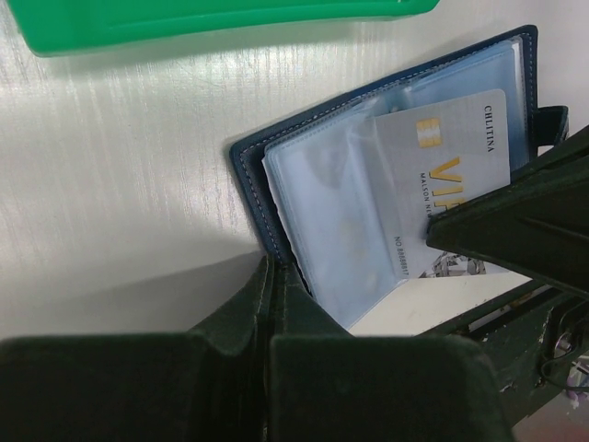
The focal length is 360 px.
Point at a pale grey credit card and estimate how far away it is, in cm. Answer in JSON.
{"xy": [446, 149], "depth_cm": 14.5}
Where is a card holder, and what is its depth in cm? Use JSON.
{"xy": [502, 62], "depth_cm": 17.0}
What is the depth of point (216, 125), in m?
0.125
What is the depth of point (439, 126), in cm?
14.2
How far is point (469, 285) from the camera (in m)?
0.236
